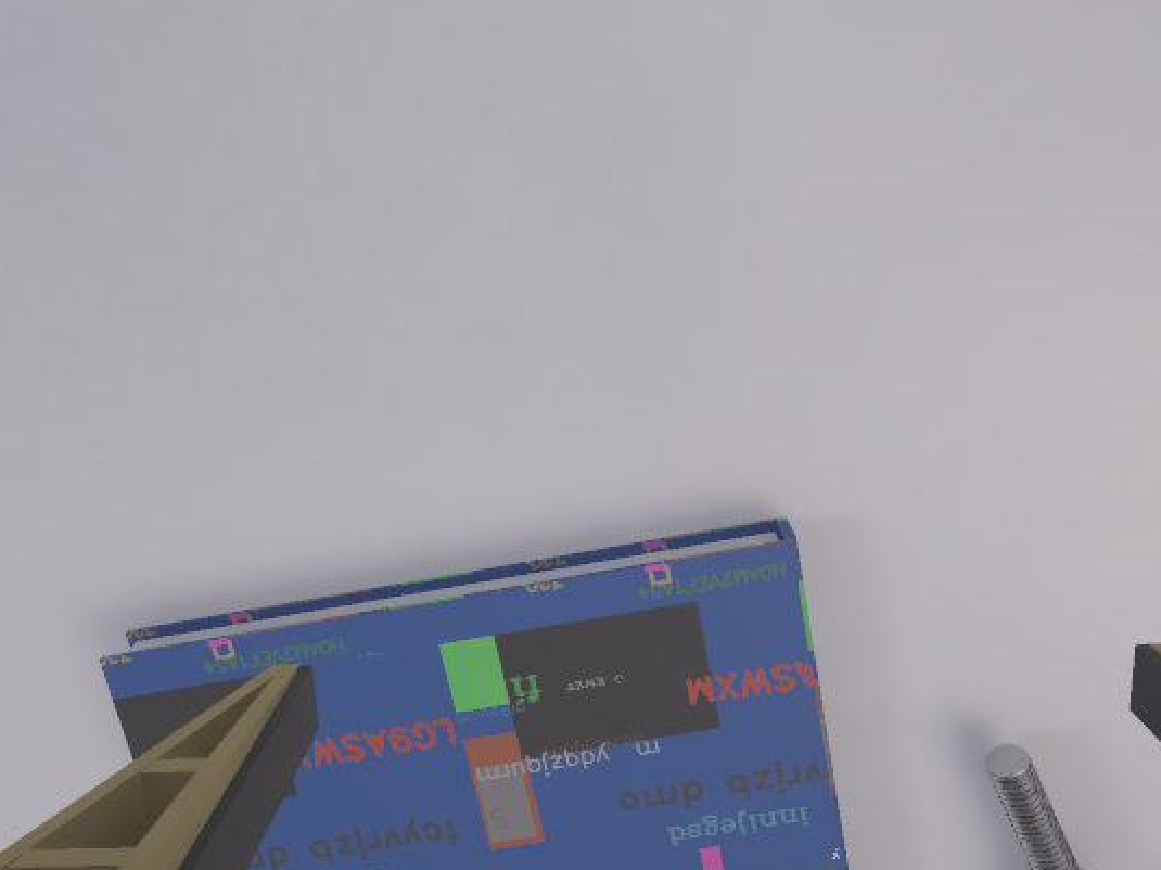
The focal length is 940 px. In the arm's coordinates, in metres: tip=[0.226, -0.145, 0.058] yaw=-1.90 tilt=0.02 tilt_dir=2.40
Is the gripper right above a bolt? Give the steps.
Bolt: pixel (1031, 812)
Where the gripper would land: (674, 456)
Gap right in the picture ≈ 0.061 m
Gap up in the picture ≈ -0.064 m
Picture right, in the arm's axes = (cos(yaw), sin(yaw)) = (cos(-1.90), sin(-1.90)) = (-0.323, -0.946)
Picture up, in the arm's axes = (-sin(yaw), cos(yaw)) = (0.946, -0.323)
Move = gap right · picture right + gap up · picture up = 0.061 · (-0.323, -0.946) + (-0.064) · (0.946, -0.323) = (-0.080, -0.037) m
New position = tip + move = (0.226, -0.145) + (-0.080, -0.037) = (0.146, -0.182) m
Length of the move = √((-0.080)² + (-0.037)²) = 0.088 m
Lined up (within 0.02 m)? 0.088 ≥ 0.02, so no
